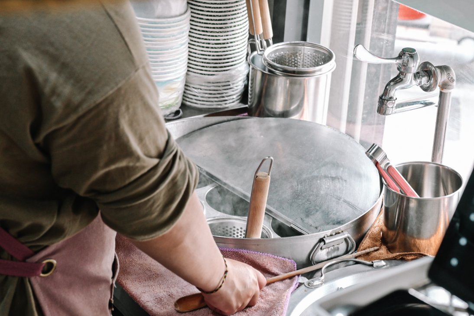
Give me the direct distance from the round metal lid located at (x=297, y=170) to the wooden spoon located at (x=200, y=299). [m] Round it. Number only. 0.5
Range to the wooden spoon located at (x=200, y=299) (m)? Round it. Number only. 1.6
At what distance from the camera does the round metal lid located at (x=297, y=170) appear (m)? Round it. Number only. 2.0
